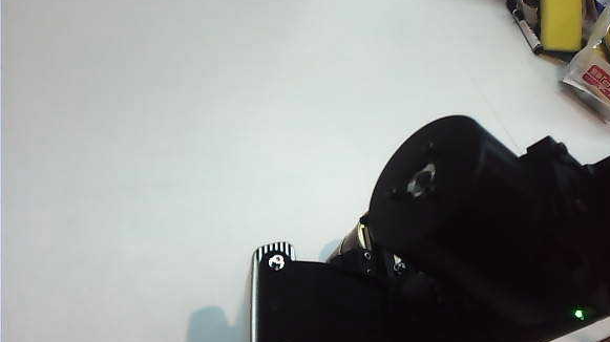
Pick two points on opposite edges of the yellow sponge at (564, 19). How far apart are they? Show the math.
Real span ≈ 7.5 cm
Opposite edges: (541, 19), (582, 19)
Span in pixels = 582 - 541 = 41 px
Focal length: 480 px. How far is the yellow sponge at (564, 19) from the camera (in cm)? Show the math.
Distance from the camera = focal length * real span / span in pixels = 480 * 7.5 / 41 = 87.8 cm
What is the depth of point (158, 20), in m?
0.485
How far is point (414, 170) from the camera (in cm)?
18.9
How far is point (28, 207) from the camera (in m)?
0.328
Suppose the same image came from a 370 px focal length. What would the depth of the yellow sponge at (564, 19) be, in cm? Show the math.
Distance from the camera = focal length * real span / span in pixels = 370 * 7.5 / 41 = 67.7 cm
